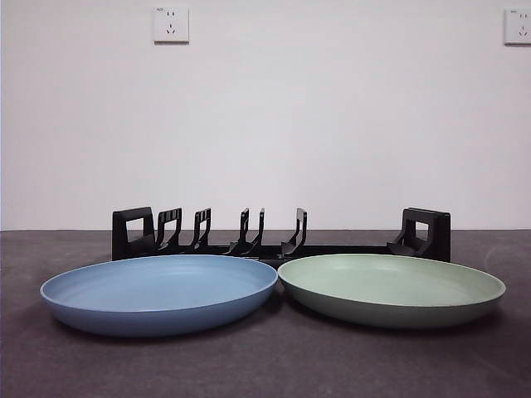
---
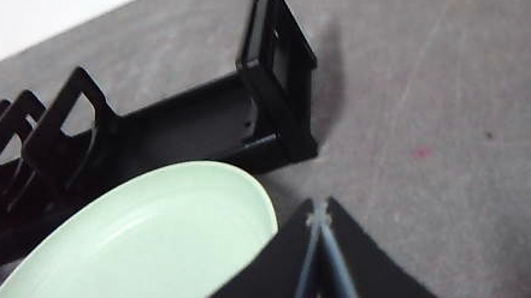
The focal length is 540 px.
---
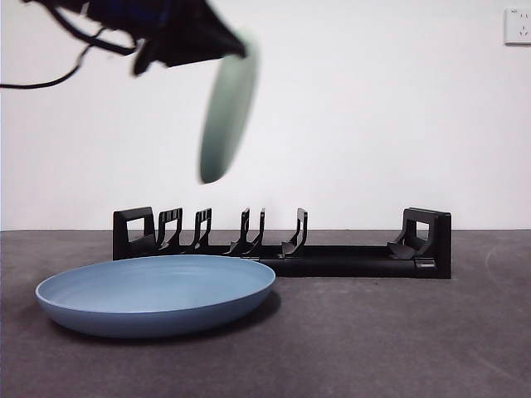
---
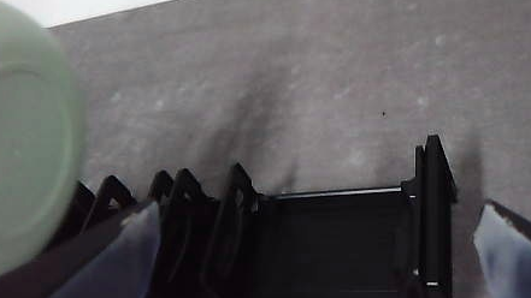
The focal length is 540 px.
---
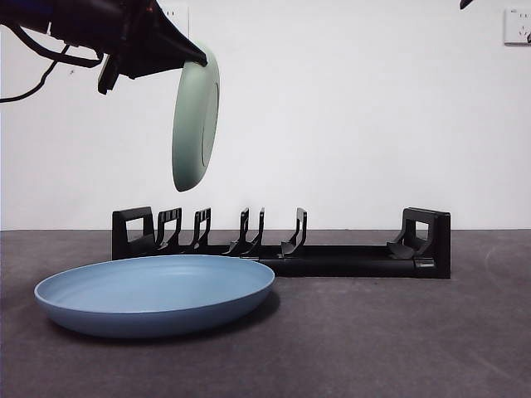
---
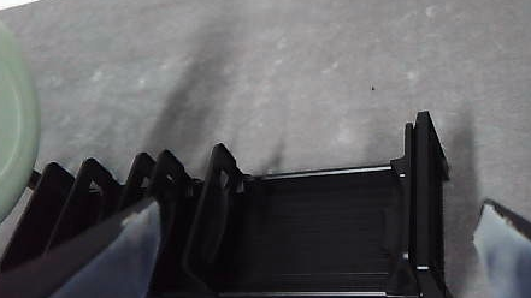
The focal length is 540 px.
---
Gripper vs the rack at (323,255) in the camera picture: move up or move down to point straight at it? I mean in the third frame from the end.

down

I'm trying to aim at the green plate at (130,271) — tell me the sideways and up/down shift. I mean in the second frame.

left by 11.6 cm, then down by 14.3 cm

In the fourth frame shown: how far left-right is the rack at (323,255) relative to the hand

right by 0.3 cm

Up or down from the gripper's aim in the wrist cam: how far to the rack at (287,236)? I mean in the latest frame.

down by 18.8 cm

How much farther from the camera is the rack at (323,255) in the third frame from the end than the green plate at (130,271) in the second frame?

11.7 cm

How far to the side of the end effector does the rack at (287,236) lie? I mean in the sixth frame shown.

left by 2.7 cm

